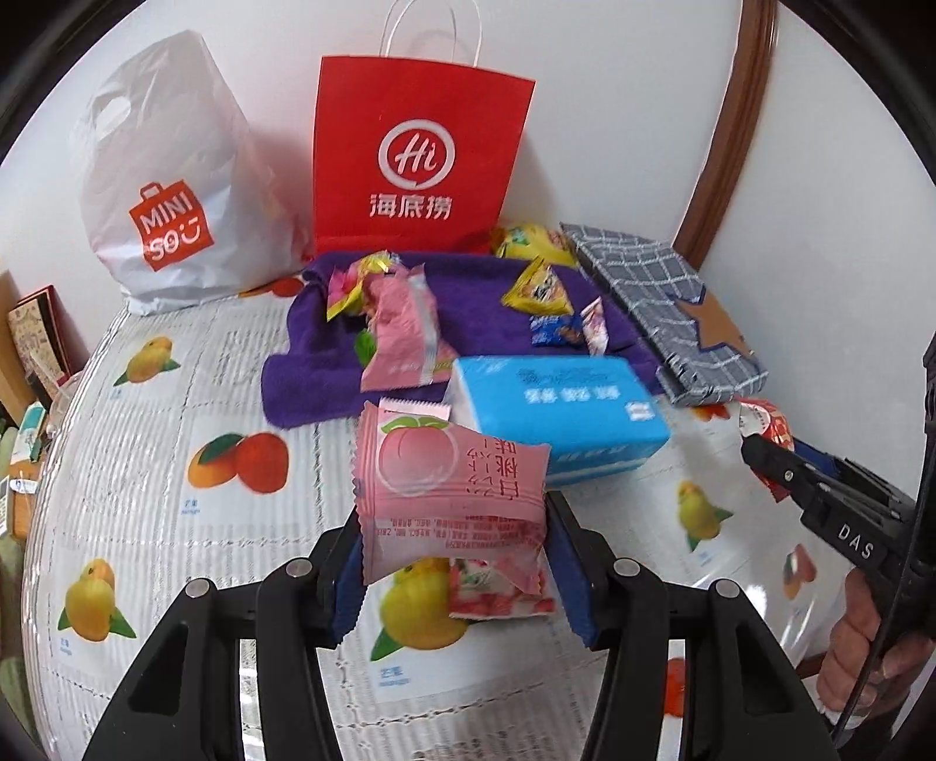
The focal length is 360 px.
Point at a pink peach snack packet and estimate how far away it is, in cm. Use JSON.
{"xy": [437, 487], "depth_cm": 9.4}
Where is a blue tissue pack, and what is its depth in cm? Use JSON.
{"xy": [589, 408], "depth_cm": 23.7}
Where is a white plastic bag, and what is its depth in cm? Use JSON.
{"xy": [186, 223], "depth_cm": 25.0}
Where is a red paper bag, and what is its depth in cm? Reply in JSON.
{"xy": [414, 144], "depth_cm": 30.8}
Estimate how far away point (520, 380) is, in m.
0.240
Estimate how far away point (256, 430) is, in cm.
24.2
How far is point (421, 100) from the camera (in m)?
0.269
